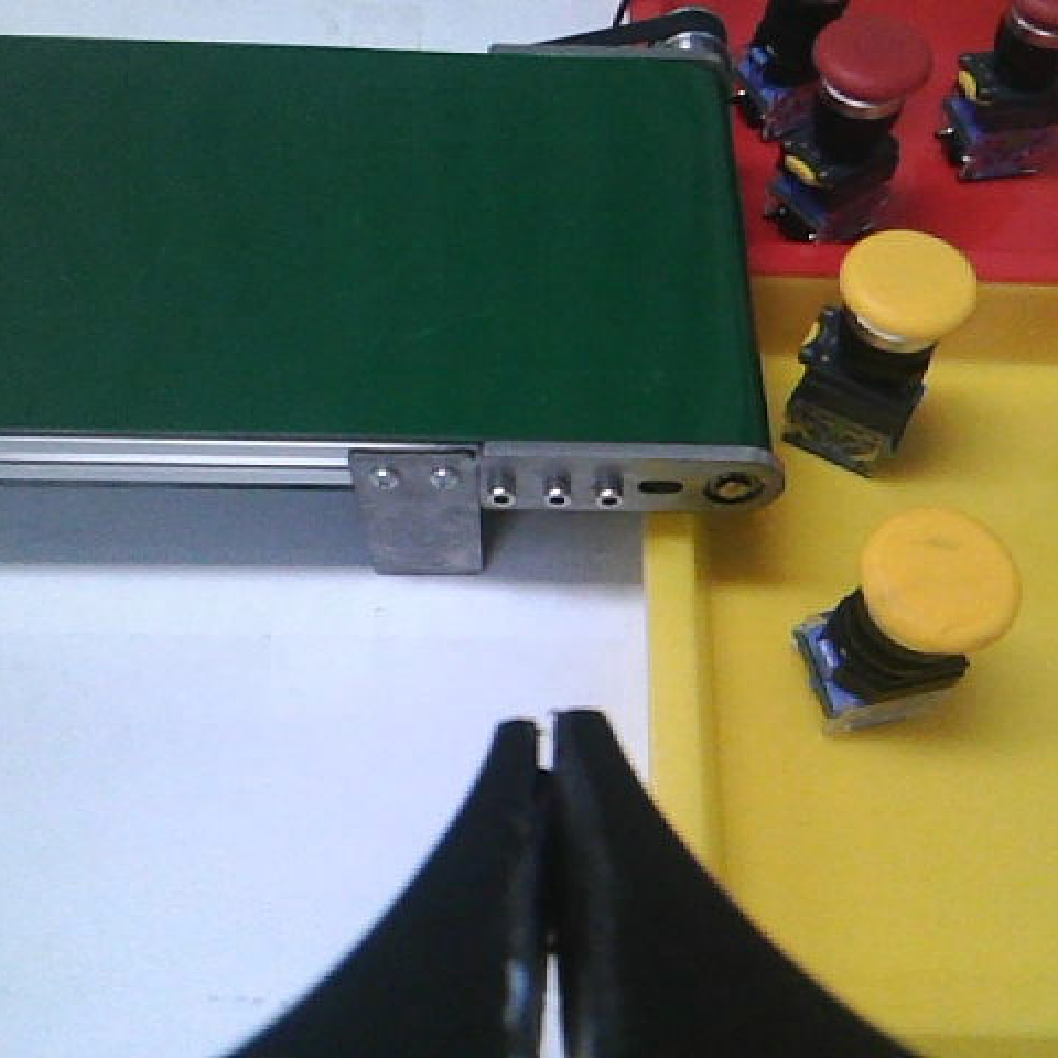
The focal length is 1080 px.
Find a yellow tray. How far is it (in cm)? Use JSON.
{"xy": [1017, 871], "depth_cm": 29.8}
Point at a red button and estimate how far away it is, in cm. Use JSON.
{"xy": [869, 56], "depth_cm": 34.7}
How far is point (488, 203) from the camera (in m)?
0.322
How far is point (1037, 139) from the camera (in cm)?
41.1
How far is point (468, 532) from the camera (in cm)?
31.3
